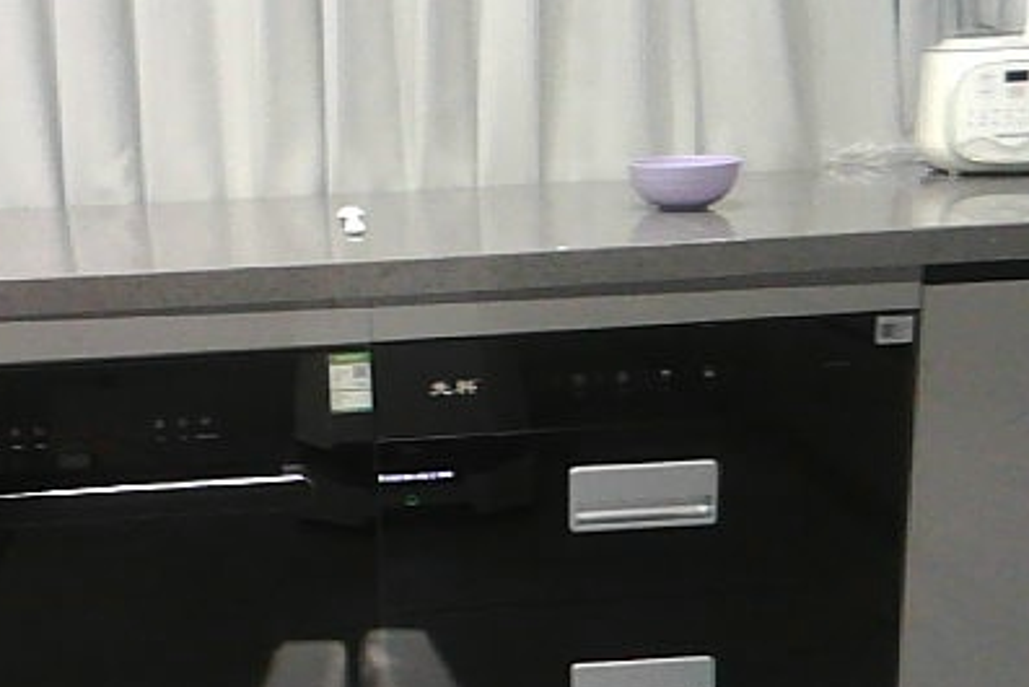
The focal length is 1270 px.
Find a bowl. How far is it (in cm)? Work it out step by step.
Location: (680, 182)
Edges: (631, 182), (732, 182)
Apparent size = 732 - 631 = 101 px
Actual size ≈ 11.6 cm
Distance from the camera = focal length × actual size / apparent size = 1270 × 11.6 / 101 = 145.9 cm
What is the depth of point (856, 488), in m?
1.422
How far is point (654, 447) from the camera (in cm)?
139.7
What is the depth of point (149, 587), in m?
1.401
